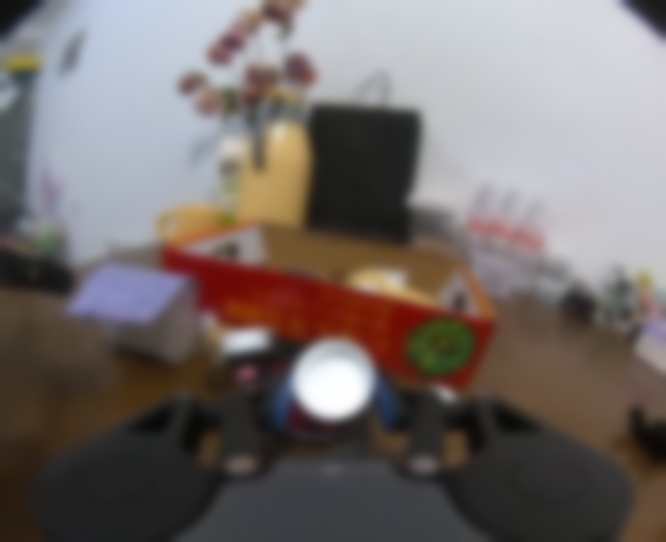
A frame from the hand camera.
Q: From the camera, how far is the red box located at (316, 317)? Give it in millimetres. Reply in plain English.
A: 263 mm from the camera.
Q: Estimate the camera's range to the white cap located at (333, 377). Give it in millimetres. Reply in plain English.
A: Roughly 142 mm from the viewpoint.
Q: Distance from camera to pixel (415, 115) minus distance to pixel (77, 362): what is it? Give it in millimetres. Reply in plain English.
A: My estimate is 312 mm.
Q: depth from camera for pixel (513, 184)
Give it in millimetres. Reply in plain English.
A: It's roughly 587 mm from the lens.
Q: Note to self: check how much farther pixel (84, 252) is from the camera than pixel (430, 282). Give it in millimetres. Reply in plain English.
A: 763 mm, approximately.
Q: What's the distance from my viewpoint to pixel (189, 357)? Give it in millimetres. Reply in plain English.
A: The depth is 239 mm.
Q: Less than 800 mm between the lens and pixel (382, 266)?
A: yes
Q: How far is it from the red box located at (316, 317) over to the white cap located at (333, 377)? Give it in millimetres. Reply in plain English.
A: 125 mm
